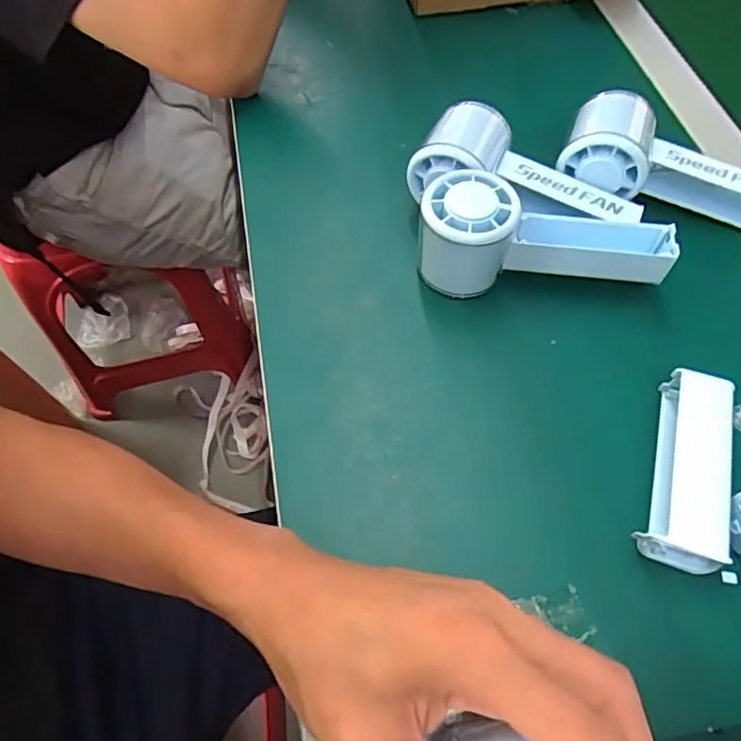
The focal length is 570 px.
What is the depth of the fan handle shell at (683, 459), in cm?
29.7
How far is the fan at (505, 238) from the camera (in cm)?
35.2
